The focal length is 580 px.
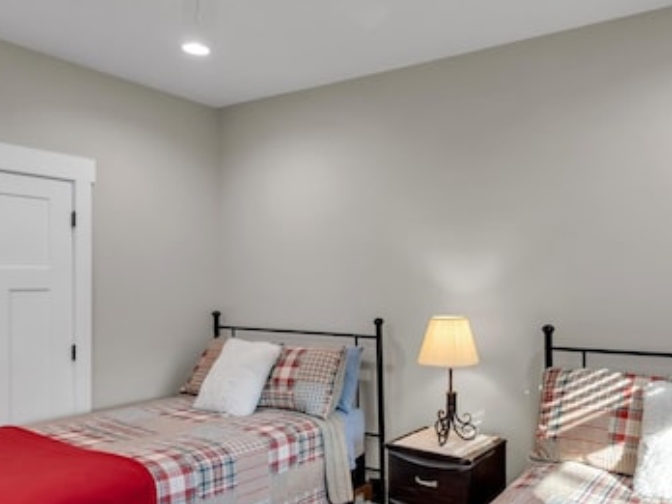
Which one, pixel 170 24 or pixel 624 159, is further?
pixel 170 24

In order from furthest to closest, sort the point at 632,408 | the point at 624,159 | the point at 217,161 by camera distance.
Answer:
the point at 217,161
the point at 624,159
the point at 632,408

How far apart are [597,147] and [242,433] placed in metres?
2.21

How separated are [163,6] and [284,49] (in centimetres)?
63

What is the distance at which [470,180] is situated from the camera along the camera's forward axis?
10.1 feet

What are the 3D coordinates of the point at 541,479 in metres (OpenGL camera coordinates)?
(0.79, -0.88, -2.06)

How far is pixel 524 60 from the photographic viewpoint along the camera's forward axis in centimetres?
293

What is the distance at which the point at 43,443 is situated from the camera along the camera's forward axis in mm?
2732

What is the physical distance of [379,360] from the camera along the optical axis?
3.38 metres

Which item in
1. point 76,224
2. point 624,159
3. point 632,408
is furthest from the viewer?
point 76,224

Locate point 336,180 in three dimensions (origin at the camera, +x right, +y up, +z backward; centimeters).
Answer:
(3, 43, -369)

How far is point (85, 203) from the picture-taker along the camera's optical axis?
366 cm

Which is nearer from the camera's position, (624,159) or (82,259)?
(624,159)

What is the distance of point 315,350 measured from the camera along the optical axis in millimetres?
3372

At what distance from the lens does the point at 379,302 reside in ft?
11.3

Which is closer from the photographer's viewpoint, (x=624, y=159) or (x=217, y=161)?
(x=624, y=159)

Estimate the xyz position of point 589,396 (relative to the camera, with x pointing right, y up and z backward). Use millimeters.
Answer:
(1096, -625, -2297)

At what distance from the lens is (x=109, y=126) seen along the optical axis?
382 centimetres

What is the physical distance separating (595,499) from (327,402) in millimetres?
1608

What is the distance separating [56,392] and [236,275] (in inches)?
51.5

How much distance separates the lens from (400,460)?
2689 millimetres

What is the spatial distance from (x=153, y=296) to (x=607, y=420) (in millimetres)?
2900

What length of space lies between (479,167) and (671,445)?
1.72 metres
